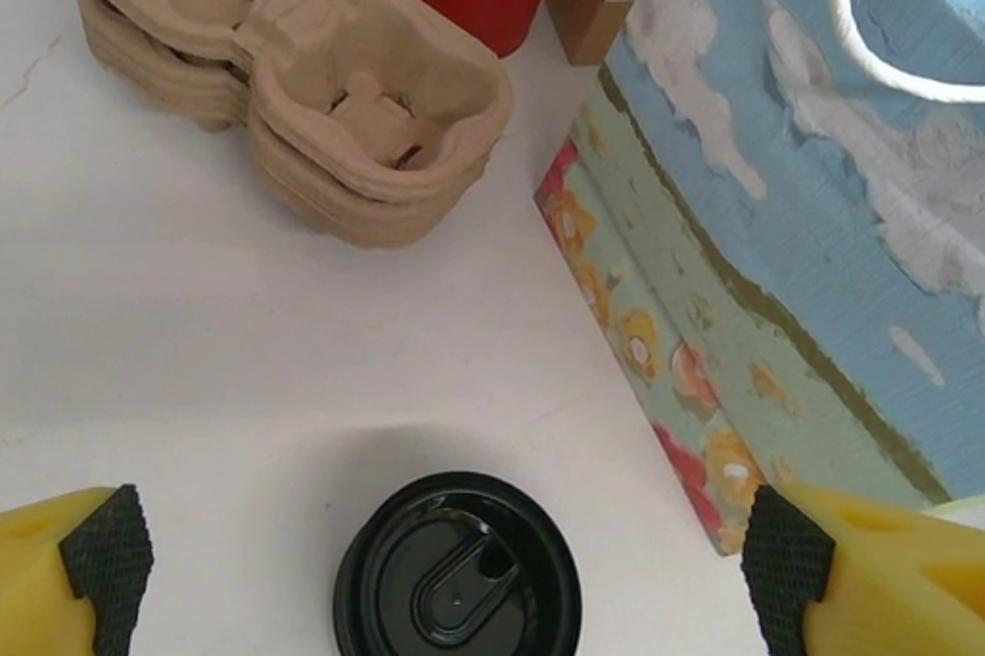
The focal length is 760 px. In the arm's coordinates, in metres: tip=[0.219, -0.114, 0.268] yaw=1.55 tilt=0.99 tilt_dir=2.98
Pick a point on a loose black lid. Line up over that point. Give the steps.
Loose black lid: pixel (457, 591)
Going straight down, the gripper lands at: (314, 632)
Offset right in the image ≈ 0.051 m
Offset up in the image ≈ 0.013 m
Image right, in the arm's axes = (cos(yaw), sin(yaw)) = (cos(1.55), sin(1.55)) = (0.021, 1.000)
Image up, in the arm's axes = (-sin(yaw), cos(yaw)) = (-1.000, 0.021)
Move = offset right × image right + offset up × image up = 0.051 × (0.021, 1.000) + 0.013 × (-1.000, 0.021) = (-0.012, 0.051) m
Target = tip + move = (0.219, -0.114) + (-0.012, 0.051) = (0.207, -0.063) m
Distance to move = √((-0.012)² + 0.051²) = 0.052 m
Already lined up (within 0.02 m)? 0.052 ≥ 0.02, so no
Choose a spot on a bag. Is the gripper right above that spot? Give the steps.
Bag: pixel (813, 165)
Going straight down, the gripper lands at: (314, 632)
Offset right in the image ≈ 0.133 m
Offset up in the image ≈ 0.122 m
Image right, in the arm's axes = (cos(yaw), sin(yaw)) = (cos(1.55), sin(1.55)) = (0.021, 1.000)
Image up, in the arm's axes = (-sin(yaw), cos(yaw)) = (-1.000, 0.021)
Move = offset right × image right + offset up × image up = 0.133 × (0.021, 1.000) + 0.122 × (-1.000, 0.021) = (-0.119, 0.136) m
Target = tip + move = (0.219, -0.114) + (-0.119, 0.136) = (0.100, 0.022) m
Distance to move = √((-0.119)² + 0.136²) = 0.181 m
Lined up (within 0.02 m)? 0.181 ≥ 0.02, so no
